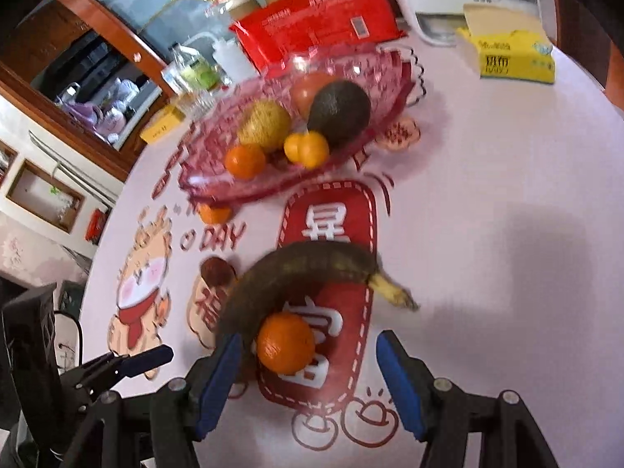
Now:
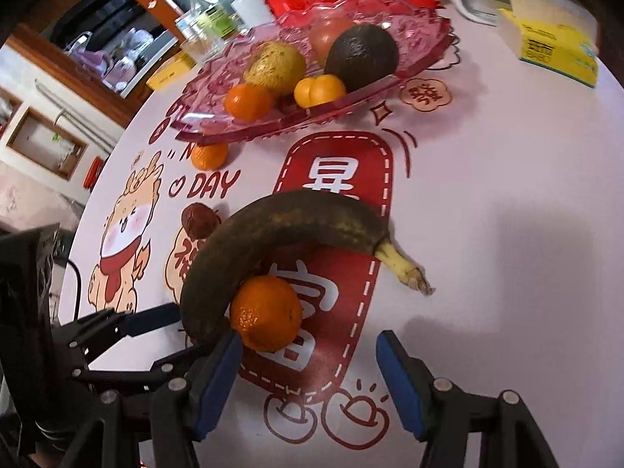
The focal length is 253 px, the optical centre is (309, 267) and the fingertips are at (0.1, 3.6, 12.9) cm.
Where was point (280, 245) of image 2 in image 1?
[291, 287]
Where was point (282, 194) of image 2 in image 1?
[288, 246]
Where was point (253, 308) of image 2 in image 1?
[273, 340]
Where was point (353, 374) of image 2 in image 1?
[363, 383]
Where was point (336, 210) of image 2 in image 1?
[333, 254]
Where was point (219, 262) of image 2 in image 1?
[246, 309]
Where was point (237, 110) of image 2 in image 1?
[237, 170]
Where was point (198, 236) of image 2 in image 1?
[216, 285]
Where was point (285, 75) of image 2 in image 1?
[274, 133]
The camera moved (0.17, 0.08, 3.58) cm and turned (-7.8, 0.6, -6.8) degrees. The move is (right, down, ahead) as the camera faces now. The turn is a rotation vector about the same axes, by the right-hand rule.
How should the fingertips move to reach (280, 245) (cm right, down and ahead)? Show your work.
Match in image 1: (291, 287)
Lens distortion: small
Without the rotation = (291, 287) rotated by (7.8, -0.6, 6.8) degrees = (288, 250)
Shift in x = 288 - 280 = 8 px, too small to triangulate
Depth ≈ 14.0 cm
Right of the camera = (x - centre x) * depth / focal length = (280 - 309) * 14.0 / 253 = -1.6 cm
Down from the camera = (y - centre y) * depth / focal length = (245 - 267) * 14.0 / 253 = -1.2 cm
From the fingertips = (right, down, depth) - fingertips = (-1.6, -1.2, 14.0) - (0.1, 3.6, 12.9) = (-1.7, -4.8, 1.1) cm
Between the fingers? no
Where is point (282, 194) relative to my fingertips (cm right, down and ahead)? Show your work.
Match in image 1: (288, 246)
Lens distortion: too large to triangulate
Depth ≈ 14.1 cm
Right of the camera ≈ -1.5 cm
Down from the camera ≈ -4.3 cm
From the fingertips = (right, down, depth) - fingertips = (-1.5, -4.3, 14.1) - (0.1, 3.6, 12.9) = (-1.6, -7.9, 1.2) cm
Between the fingers? no
